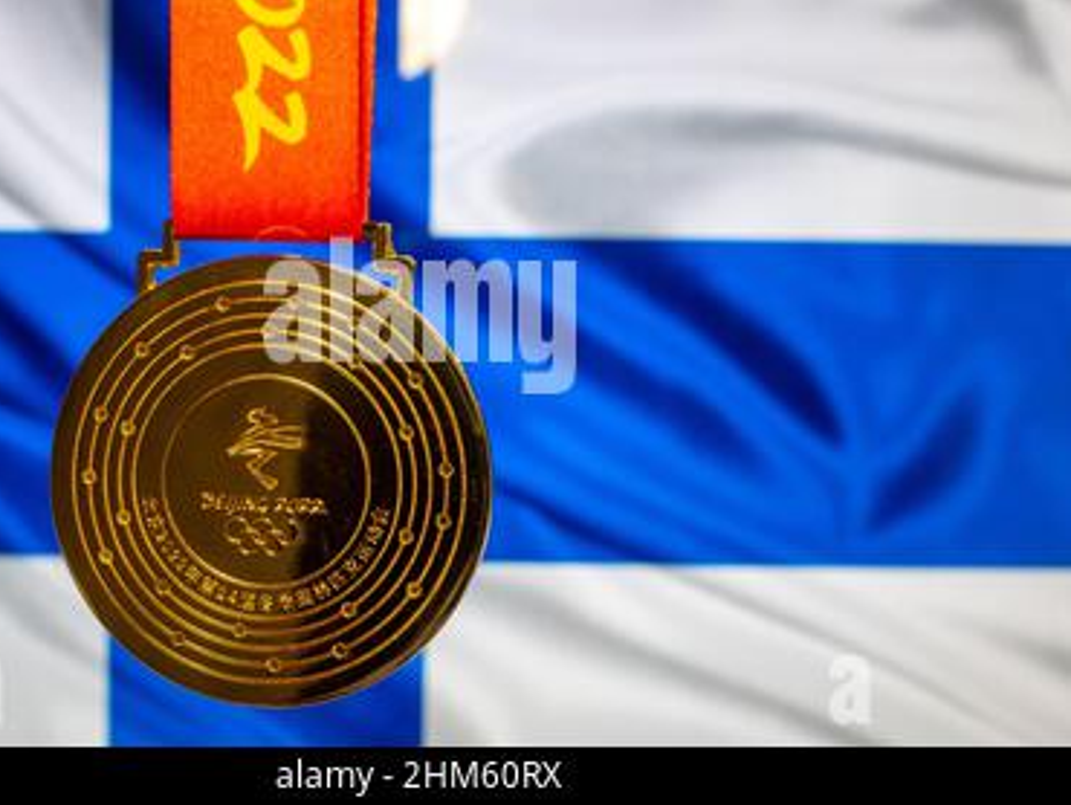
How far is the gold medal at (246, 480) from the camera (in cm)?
61.1
